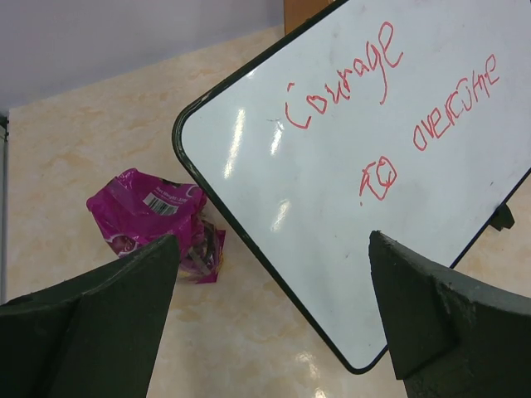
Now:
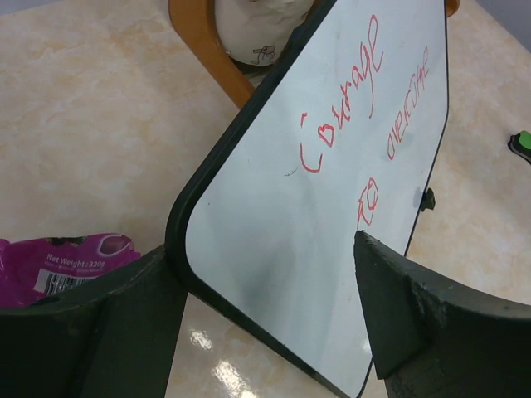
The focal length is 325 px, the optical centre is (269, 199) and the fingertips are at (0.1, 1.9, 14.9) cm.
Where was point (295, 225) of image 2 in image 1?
[276, 161]
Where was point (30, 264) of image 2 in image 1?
[145, 187]
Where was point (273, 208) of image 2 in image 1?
[254, 140]
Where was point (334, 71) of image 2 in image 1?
[329, 59]
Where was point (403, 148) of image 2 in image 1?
[445, 146]
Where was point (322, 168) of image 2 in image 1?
[310, 127]
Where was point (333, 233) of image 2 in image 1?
[322, 182]
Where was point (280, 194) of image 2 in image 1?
[261, 133]
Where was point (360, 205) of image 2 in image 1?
[365, 175]
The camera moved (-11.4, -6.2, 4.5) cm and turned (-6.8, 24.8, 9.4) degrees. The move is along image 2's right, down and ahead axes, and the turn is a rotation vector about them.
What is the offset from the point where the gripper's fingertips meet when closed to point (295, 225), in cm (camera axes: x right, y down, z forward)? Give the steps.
Same point in image 1: (276, 161)
Lens distortion: small
Corrected for the turn = (276, 161) rotated by (6.8, -24.8, -9.4) degrees = (115, 127)
Parallax in x = 115 - 295 = -180 px
Pixels from centre = 115 - 269 = -154 px
Depth = (focal length × move right - pixels from centre × move ahead) / parallax = (325 × (-11.4) - (-154) × 4.5) / (-180) = (-3705 - (-693)) / (-180) = -3012 / (-180) = 16.7 cm
Right of the camera = (x - centre x) × depth / focal length = (295 - 269) × 16.7 / 325 = 1.3 cm
Down from the camera = (y - centre y) × depth / focal length = (225 - 199) × 16.7 / 325 = 1.3 cm
From the fingertips = (right, down, depth) - fingertips = (1.3, 1.3, 16.7) - (0.1, 1.9, 14.9) = (1.2, -0.6, 1.8) cm
Between the fingers? no
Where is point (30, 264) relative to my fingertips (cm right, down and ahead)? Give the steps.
Same point in image 1: (145, 187)
Lens distortion: small
Corrected for the turn = (145, 187) rotated by (6.8, -24.8, -9.4) degrees = (-70, 179)
Parallax in x = -70 - 30 = -100 px
Pixels from centre = -70 - 269 = -339 px
Depth = (focal length × move right - pixels from centre × move ahead) / parallax = (325 × (-11.4) - (-339) × 4.5) / (-100) = (-3705 - (-1525.5)) / (-100) = -2179.5 / (-100) = 21.8 cm
Right of the camera ≈ -16.3 cm
Down from the camera ≈ 4.4 cm
From the fingertips = (right, down, depth) - fingertips = (-16.3, 4.4, 21.8) - (0.1, 1.9, 14.9) = (-16.4, 2.5, 6.9) cm
Between the fingers? no
